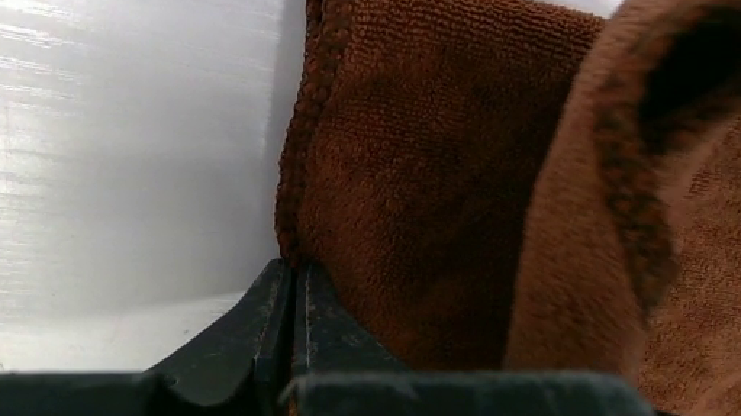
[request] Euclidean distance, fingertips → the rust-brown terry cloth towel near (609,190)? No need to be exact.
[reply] 0.08 m
